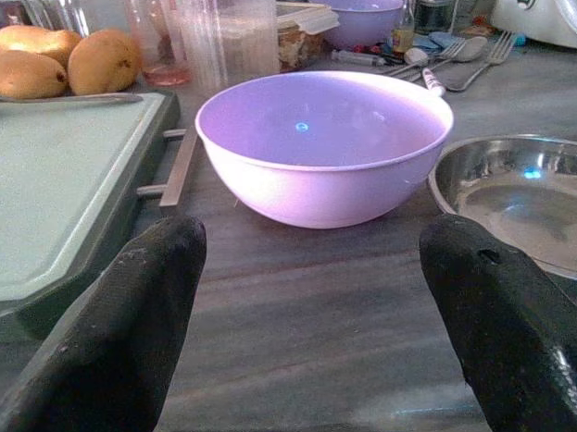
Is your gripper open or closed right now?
Your gripper is open, with its two dark fingers spread apart.
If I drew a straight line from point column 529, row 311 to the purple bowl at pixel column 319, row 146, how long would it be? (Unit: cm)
Close to 20.4 centimeters.
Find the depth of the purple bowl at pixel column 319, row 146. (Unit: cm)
25.3 centimeters from the camera.
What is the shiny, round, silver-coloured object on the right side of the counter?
It is a metal bowl.
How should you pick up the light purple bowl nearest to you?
Grip it gently by the rim.
